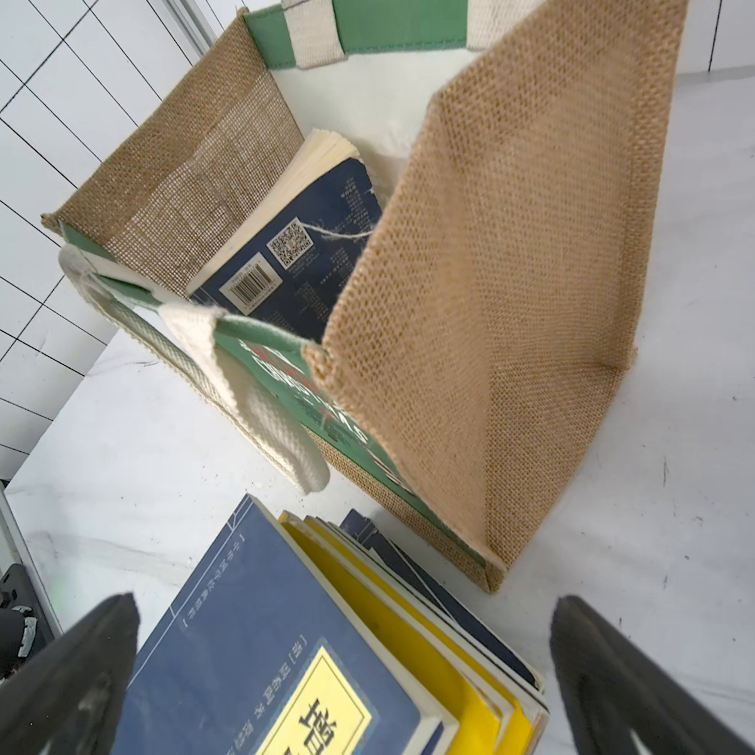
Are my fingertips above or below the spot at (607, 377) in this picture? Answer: Below.
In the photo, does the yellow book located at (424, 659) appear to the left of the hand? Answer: No.
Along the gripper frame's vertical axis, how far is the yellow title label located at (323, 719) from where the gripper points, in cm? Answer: Down by 8.6 centimeters.
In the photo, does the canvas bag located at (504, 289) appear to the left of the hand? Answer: No.
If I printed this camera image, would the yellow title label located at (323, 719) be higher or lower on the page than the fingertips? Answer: Lower.
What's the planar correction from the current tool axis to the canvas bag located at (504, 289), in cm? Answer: Right by 6.7 centimeters / up by 3.9 centimeters.
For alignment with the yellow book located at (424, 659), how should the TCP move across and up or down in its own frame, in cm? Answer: Right by 3.3 centimeters / down by 8.7 centimeters.
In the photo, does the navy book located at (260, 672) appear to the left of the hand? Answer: Yes.
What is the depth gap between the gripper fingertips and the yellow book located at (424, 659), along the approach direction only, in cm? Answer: 4.5 centimeters.
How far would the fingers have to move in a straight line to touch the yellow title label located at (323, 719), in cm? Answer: 9.0 centimeters.
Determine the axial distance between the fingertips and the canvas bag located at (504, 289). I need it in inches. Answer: 4.4 inches.
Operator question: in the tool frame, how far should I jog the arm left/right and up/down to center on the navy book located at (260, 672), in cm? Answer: Left by 3.5 centimeters / down by 9.3 centimeters.
